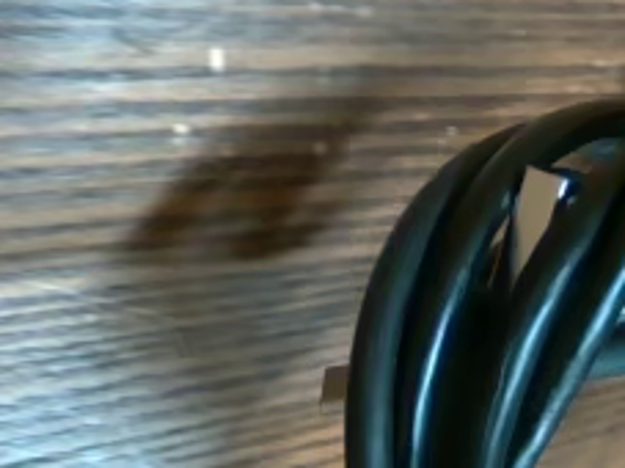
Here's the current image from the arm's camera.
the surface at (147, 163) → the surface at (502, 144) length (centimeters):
4.6
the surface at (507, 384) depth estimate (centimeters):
8.3
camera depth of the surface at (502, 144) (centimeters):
10.3
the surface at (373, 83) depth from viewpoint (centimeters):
13.0
